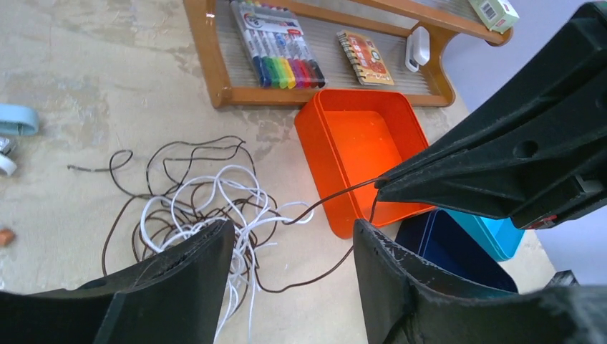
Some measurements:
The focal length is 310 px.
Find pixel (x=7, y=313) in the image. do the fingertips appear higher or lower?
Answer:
higher
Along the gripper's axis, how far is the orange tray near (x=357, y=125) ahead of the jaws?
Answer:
30.2 cm
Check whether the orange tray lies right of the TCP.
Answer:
yep
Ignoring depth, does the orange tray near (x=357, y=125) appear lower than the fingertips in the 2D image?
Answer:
nope
